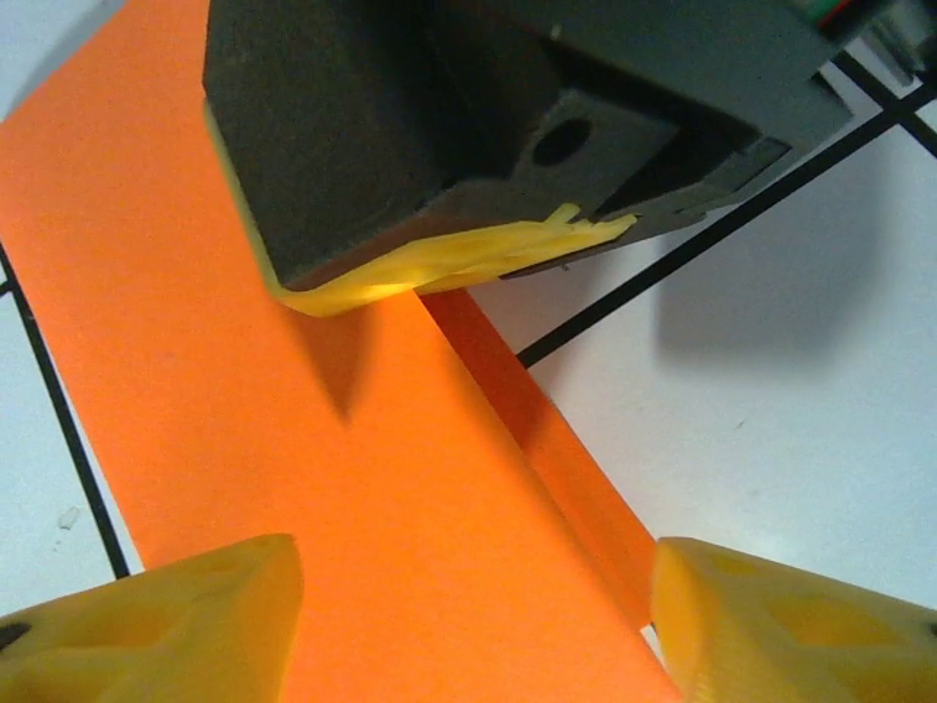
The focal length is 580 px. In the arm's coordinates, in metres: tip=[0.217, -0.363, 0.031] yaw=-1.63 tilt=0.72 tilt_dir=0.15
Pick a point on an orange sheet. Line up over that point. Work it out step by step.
Orange sheet: at (242, 418)
Going straight down, the gripper lands at: (495, 552)
Gap right in the picture ≈ -0.059 m
Gap up in the picture ≈ 0.029 m
Picture right, in the arm's axes = (cos(yaw), sin(yaw)) = (cos(-1.63), sin(-1.63)) = (-0.059, -0.998)
Picture up, in the arm's axes = (-sin(yaw), cos(yaw)) = (0.998, -0.059)
Move = gap right · picture right + gap up · picture up = -0.059 · (-0.059, -0.998) + 0.029 · (0.998, -0.059) = (0.032, 0.057) m
Goal = tip + move = (0.217, -0.363) + (0.032, 0.057) = (0.249, -0.306) m
Length of the move = √(0.032² + 0.057²) = 0.065 m
Lined up before moving (within 0.02 m)? 0.065 ≥ 0.02, so no
